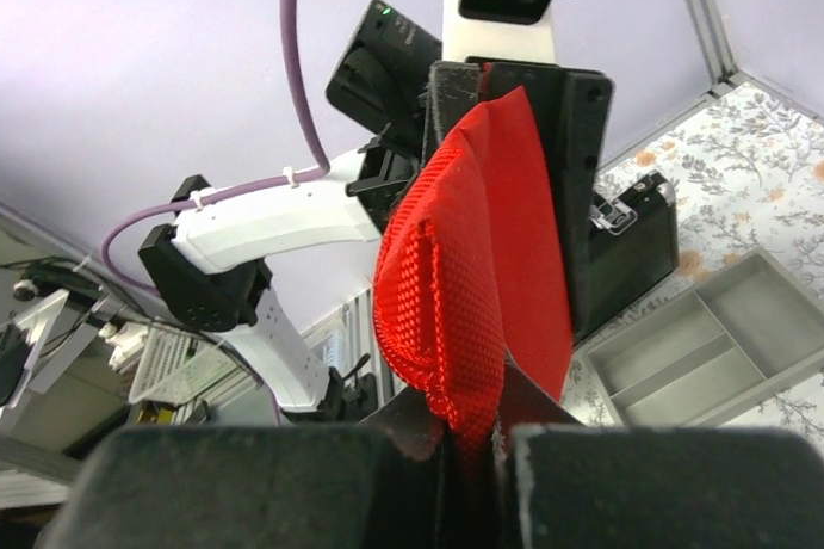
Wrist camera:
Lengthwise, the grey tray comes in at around nine inches.
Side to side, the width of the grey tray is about six inches.
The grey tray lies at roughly twenty-two inches from the camera.
